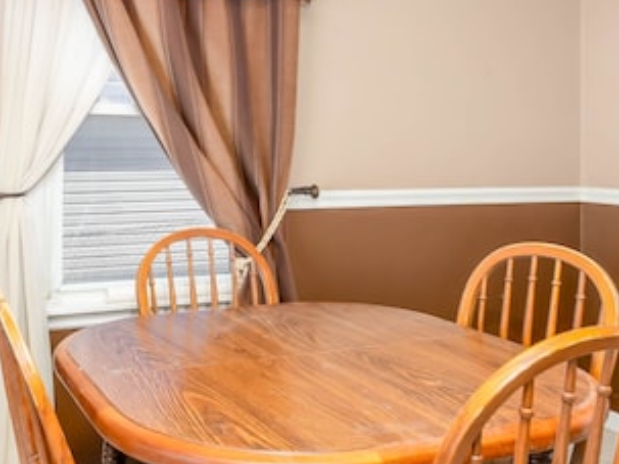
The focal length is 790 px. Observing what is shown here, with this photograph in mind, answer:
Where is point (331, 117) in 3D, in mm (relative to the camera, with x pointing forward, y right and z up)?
(3002, 82, 437)

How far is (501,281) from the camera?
3411 millimetres

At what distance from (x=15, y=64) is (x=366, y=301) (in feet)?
5.17

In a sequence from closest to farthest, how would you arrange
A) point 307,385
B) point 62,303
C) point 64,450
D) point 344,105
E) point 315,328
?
point 64,450 → point 307,385 → point 315,328 → point 62,303 → point 344,105

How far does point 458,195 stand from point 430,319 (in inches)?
47.8

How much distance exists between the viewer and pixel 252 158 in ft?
8.96

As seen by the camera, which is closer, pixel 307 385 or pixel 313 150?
pixel 307 385

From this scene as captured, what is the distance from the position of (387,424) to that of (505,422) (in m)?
0.20

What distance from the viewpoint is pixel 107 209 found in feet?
8.88

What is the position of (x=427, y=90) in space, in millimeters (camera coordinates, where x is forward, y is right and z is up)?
(3214, 472, 572)

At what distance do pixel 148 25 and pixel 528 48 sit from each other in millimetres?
1733

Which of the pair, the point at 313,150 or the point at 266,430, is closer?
the point at 266,430

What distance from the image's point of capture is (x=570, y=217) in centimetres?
363

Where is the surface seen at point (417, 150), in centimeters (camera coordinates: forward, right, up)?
(321, 43, 33)

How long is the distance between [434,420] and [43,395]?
26.1 inches

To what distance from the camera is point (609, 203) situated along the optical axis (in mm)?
3524

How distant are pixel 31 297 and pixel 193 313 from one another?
59 centimetres

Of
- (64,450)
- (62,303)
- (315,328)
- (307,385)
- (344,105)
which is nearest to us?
(64,450)

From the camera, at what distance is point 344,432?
1.37m

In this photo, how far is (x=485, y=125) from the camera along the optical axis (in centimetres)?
337

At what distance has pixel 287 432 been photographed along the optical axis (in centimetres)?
136

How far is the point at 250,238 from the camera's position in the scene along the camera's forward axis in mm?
2737
